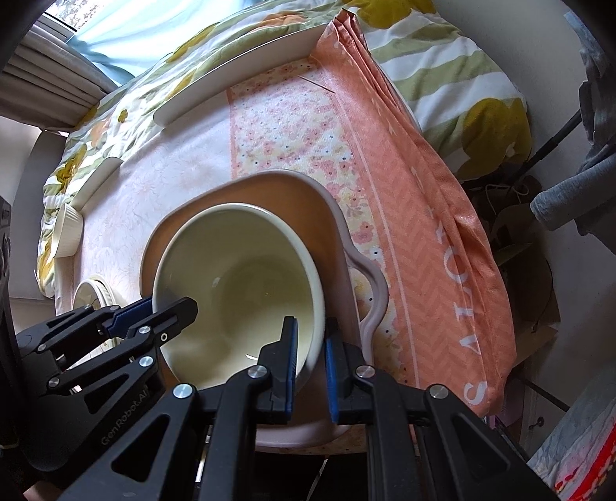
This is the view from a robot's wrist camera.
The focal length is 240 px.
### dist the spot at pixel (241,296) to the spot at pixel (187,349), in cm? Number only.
5.0

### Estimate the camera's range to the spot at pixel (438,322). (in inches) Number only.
5.0

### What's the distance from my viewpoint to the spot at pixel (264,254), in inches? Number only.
5.5

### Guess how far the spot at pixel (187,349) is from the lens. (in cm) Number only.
12.6

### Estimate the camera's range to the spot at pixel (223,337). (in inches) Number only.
5.8

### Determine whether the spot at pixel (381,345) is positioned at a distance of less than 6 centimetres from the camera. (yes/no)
No

